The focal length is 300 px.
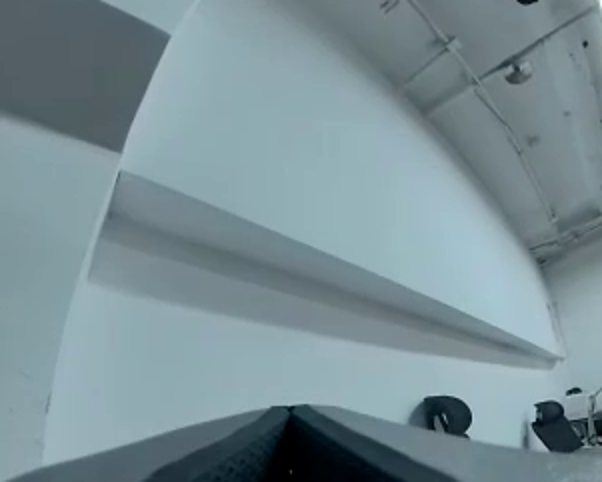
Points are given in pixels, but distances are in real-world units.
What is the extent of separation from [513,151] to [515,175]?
382 mm

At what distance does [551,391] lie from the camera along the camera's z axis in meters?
2.812

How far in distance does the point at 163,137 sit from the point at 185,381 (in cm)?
47.9

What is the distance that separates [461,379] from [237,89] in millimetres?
1527

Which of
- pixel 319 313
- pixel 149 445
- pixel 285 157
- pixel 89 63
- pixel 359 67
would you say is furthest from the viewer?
pixel 359 67

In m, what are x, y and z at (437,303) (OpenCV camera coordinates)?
(0.503, 0.225, 1.053)

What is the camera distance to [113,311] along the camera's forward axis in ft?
1.633

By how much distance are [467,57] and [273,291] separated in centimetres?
235.6

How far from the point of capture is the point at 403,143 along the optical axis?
151.2cm

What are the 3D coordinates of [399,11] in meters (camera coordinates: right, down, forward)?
(0.606, -1.405, 1.572)

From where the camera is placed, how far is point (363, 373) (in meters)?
0.868

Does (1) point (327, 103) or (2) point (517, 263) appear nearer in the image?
(1) point (327, 103)

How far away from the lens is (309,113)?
0.963 m

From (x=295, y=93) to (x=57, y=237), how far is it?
33.70 inches

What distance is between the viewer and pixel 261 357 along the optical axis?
66.8cm

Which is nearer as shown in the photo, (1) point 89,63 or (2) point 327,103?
(1) point 89,63

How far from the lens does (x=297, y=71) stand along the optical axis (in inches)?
41.45

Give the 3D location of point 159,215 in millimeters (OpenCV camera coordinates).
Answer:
(-287, -55, 575)

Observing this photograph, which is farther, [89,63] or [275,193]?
[275,193]

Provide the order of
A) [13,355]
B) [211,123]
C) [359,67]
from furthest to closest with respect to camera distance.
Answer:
1. [359,67]
2. [211,123]
3. [13,355]

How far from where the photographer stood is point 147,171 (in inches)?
19.06

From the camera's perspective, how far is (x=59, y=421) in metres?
0.356

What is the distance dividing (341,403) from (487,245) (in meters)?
1.721
